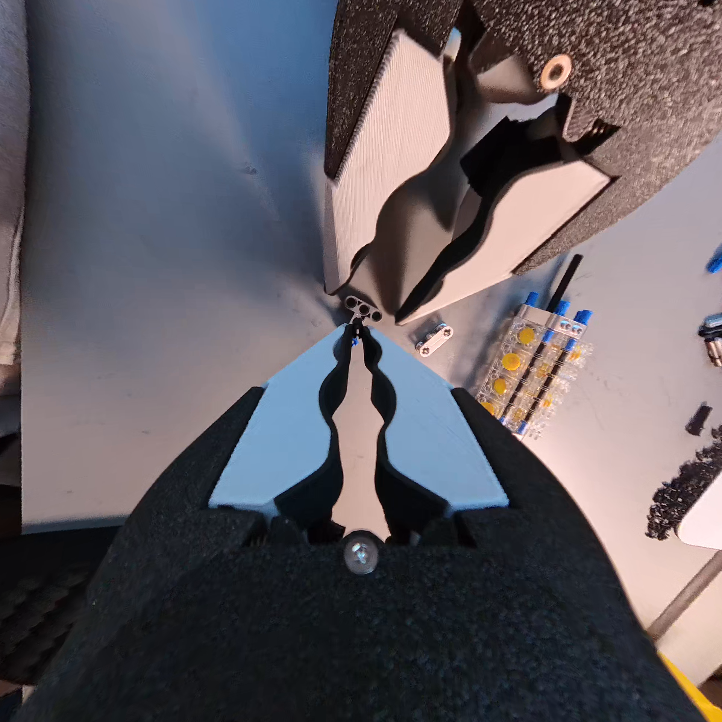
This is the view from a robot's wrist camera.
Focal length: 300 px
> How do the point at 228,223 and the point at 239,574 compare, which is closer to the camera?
point at 239,574
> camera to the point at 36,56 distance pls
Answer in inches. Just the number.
4.7
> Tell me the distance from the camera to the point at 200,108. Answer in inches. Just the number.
5.2
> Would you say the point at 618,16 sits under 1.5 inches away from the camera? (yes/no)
No.
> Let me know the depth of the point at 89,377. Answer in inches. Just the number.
6.4
